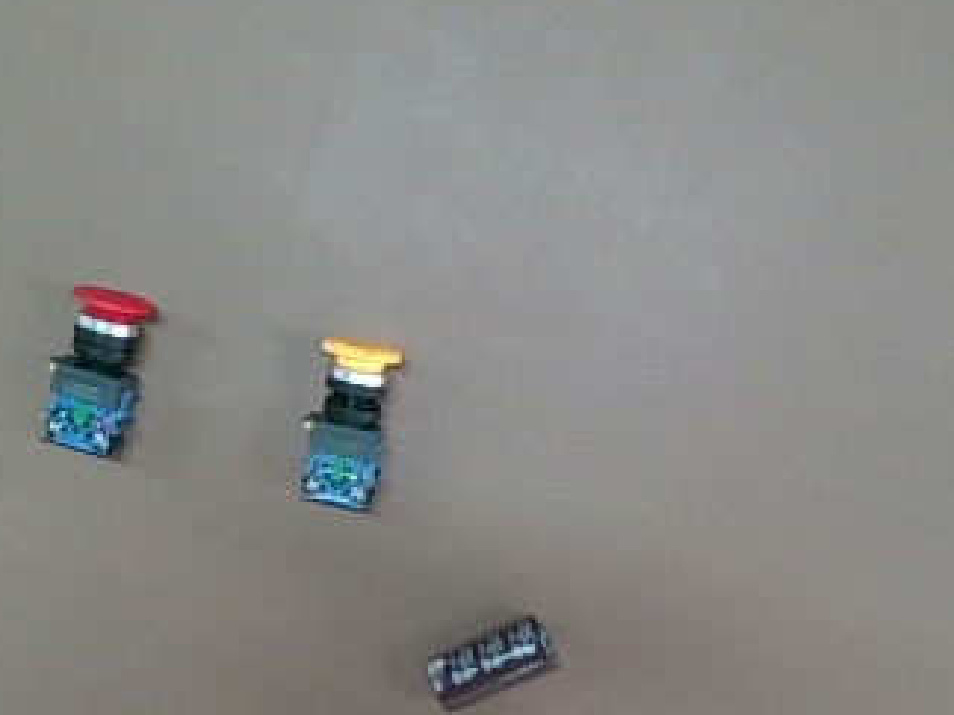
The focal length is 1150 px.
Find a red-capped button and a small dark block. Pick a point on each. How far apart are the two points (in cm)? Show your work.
Red-capped button: pixel (116, 305), depth: about 54.1 cm
Small dark block: pixel (494, 660), depth: about 57.6 cm
Gap in the image plane: about 24.8 cm
Depth gap = 57.6 - 54.1 = 3.5 cm
Distance = sqrt(gap in the image plane^2 + depth gap^2) = sqrt(24.8^2 + 3.5^2) = 25.0 cm
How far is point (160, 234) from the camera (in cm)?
56.2
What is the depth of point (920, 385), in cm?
57.2
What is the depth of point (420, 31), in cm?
54.4
